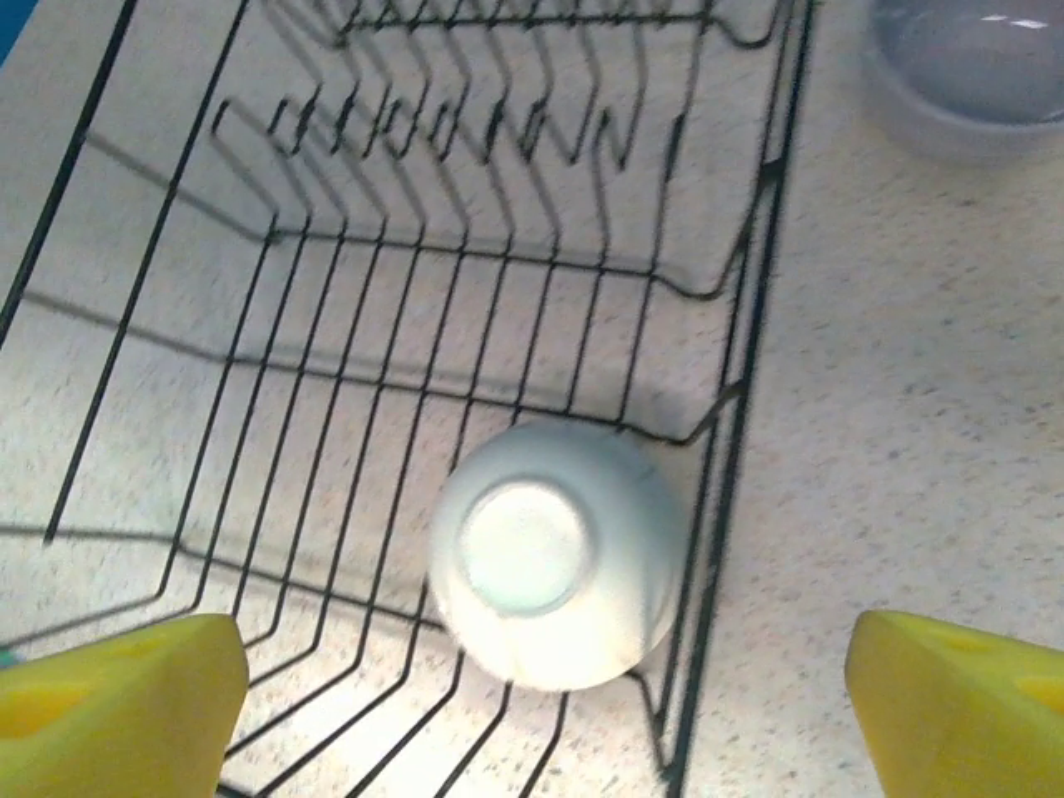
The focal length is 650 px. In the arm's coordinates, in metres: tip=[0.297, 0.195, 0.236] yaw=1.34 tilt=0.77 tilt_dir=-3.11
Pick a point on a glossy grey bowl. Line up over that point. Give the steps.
Glossy grey bowl: at (961, 73)
Going straight down, the gripper lands at: (649, 614)
Offset right in the picture ≈ 0.166 m
Offset up in the picture ≈ 0.256 m
Picture right, in the arm's axes = (cos(yaw), sin(yaw)) = (cos(1.34), sin(1.34)) = (0.229, 0.973)
Picture up, in the arm's axes = (-sin(yaw), cos(yaw)) = (-0.973, 0.229)
Move = offset right · picture right + offset up · picture up = 0.166 · (0.229, 0.973) + 0.256 · (-0.973, 0.229) = (-0.211, 0.220) m
New position = tip + move = (0.297, 0.195) + (-0.211, 0.220) = (0.086, 0.415) m
Length of the move = √((-0.211)² + 0.220²) = 0.305 m
Lined up before moving (within 0.02 m)? 0.305 ≥ 0.02, so no
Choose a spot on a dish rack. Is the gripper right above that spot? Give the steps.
Dish rack: at (396, 240)
Going straight down, the gripper lands at: (649, 614)
Offset right in the picture ≈ -0.142 m
Offset up in the picture ≈ 0.211 m
Picture right, in the arm's axes = (cos(yaw), sin(yaw)) = (cos(1.34), sin(1.34)) = (0.229, 0.973)
Picture up, in the arm's axes = (-sin(yaw), cos(yaw)) = (-0.973, 0.229)
Move = offset right · picture right + offset up · picture up = -0.142 · (0.229, 0.973) + 0.211 · (-0.973, 0.229) = (-0.238, -0.090) m
New position = tip + move = (0.297, 0.195) + (-0.238, -0.090) = (0.059, 0.105) m
Length of the move = √((-0.238)² + (-0.090)²) = 0.254 m
Lined up (within 0.02 m)? 0.254 ≥ 0.02, so no
